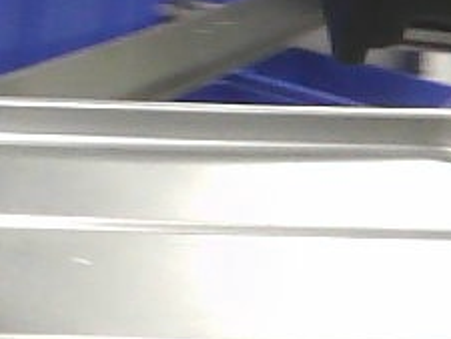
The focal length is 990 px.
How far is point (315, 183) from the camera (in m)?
0.276
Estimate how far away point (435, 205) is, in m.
0.269
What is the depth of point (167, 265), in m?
0.247
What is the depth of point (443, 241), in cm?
25.9
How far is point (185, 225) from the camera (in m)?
0.260
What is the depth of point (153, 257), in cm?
24.9
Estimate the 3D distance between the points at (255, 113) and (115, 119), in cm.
4.1
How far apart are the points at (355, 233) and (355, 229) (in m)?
0.001
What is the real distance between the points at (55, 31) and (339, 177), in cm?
67.2
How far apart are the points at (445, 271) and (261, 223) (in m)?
0.048
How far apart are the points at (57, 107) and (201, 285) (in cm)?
7.9
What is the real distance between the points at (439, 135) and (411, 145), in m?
0.008
